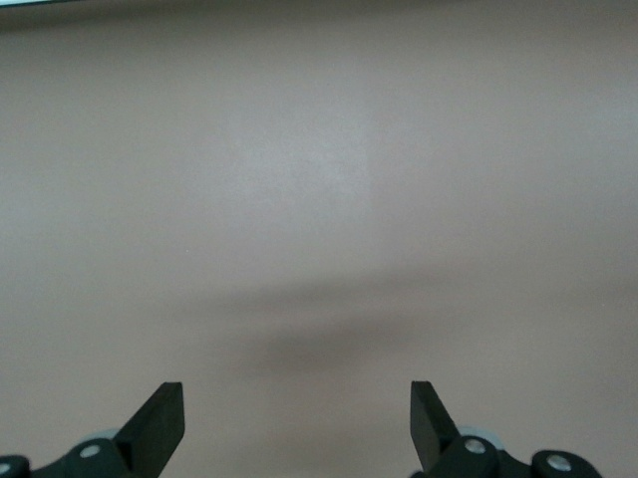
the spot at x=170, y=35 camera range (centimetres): 54
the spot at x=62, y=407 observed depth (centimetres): 57
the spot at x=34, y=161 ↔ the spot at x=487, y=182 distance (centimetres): 65
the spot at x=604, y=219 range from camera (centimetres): 56
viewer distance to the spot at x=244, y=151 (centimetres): 55
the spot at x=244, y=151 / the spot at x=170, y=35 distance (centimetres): 19
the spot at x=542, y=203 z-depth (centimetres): 56
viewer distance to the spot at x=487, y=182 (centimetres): 56
